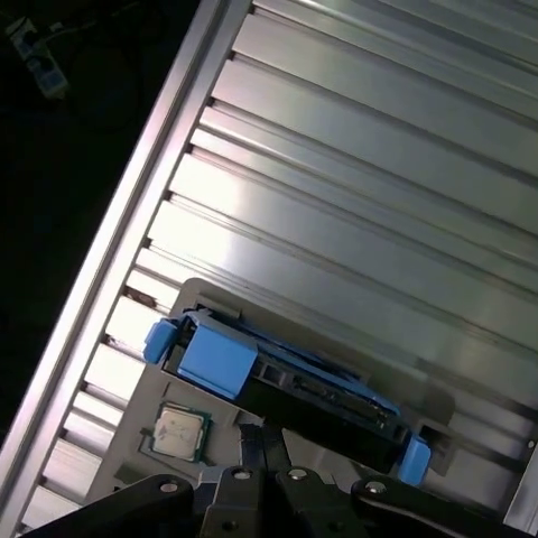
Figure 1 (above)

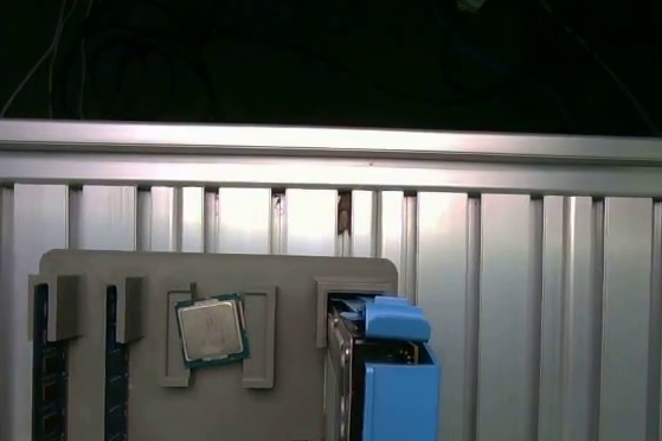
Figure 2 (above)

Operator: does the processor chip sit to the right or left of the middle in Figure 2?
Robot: left
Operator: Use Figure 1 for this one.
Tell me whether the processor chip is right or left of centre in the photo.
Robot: left
